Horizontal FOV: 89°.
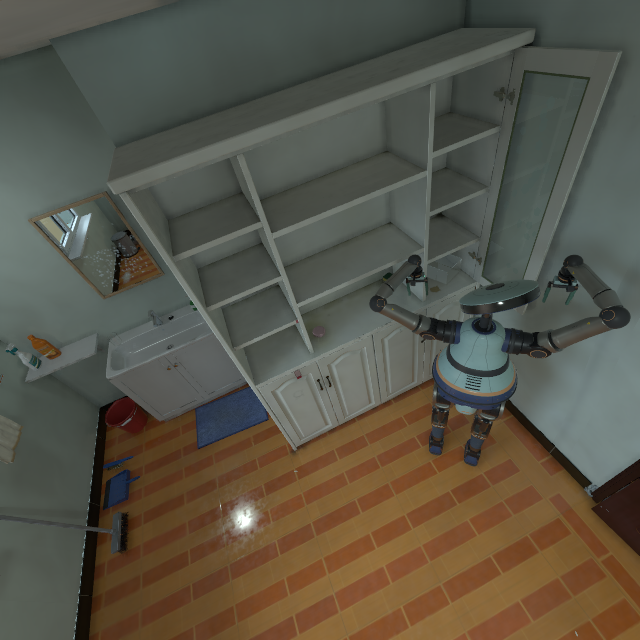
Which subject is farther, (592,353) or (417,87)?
(592,353)

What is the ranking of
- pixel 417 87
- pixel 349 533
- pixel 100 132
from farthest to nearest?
pixel 349 533, pixel 100 132, pixel 417 87

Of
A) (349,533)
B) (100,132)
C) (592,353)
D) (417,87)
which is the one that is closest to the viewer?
(417,87)

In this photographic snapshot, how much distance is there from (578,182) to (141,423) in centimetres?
359.8

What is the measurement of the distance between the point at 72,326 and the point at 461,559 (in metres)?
3.247

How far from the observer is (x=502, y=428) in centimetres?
242.9

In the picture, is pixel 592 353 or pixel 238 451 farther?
pixel 238 451

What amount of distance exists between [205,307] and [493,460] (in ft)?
7.264

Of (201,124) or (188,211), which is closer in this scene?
(201,124)

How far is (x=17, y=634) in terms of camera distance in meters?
1.724

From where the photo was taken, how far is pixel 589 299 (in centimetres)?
150.3

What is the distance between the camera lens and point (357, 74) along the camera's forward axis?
1.294m

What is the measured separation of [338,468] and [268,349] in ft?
3.699

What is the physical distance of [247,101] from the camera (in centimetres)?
136.8

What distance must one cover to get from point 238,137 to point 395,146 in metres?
0.916

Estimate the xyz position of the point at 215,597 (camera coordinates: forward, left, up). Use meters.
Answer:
(2.089, 0.678, -1.801)

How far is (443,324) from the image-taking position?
5.105 feet

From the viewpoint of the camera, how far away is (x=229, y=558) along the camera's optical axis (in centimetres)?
222.0

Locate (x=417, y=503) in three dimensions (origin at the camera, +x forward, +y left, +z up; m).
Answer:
(2.214, -0.671, -1.262)

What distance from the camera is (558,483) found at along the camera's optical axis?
2129mm

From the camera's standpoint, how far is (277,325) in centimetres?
177.0

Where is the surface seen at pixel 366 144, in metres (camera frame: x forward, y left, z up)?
(1.669, -0.241, 0.910)

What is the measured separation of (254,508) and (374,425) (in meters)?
1.108
